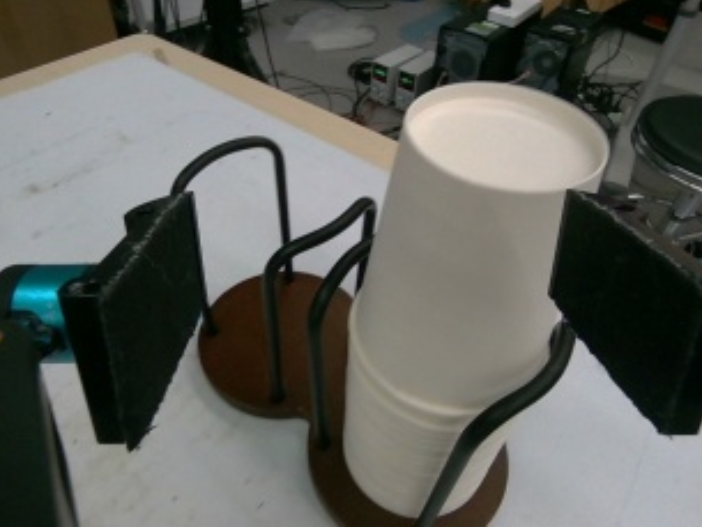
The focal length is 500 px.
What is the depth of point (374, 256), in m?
0.168
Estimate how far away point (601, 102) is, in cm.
181.8
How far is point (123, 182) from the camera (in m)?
0.442
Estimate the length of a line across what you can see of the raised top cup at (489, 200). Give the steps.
Physical span ≈ 10.5 cm
Opposite edges: (434, 403), (520, 88)
Span in pixels = √((520 - 434)² + (403 - 88)²) = 327 px
